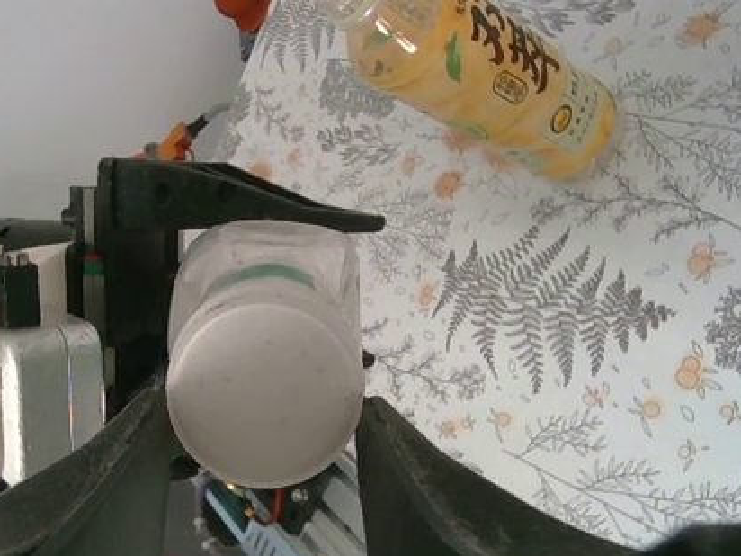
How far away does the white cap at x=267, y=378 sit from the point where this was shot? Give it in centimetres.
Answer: I'd estimate 13.4 cm.
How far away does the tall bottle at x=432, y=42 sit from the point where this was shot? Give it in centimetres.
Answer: I'd estimate 31.4 cm.
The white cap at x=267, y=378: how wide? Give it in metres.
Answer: Something like 0.037 m.
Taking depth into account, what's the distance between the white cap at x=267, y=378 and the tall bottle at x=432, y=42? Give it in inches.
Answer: My estimate is 9.3 in.
